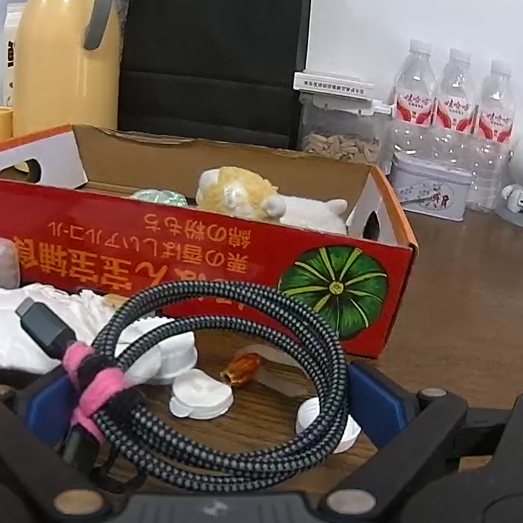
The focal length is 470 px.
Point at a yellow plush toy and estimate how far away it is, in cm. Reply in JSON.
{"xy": [232, 191], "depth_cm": 29.1}
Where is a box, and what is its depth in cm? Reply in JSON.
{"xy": [76, 227], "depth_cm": 26.4}
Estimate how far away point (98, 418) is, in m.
0.11
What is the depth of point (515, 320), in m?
0.31
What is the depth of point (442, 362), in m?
0.26
